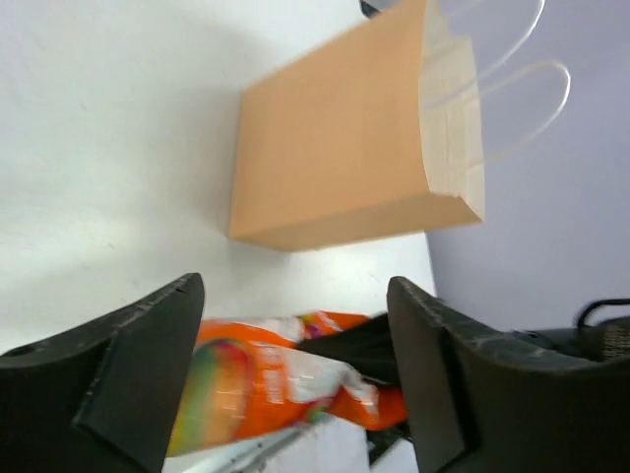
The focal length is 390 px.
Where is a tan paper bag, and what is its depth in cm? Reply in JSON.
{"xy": [338, 165], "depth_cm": 36.0}
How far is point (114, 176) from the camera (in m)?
0.391
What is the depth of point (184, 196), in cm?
44.6
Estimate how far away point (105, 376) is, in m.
0.080
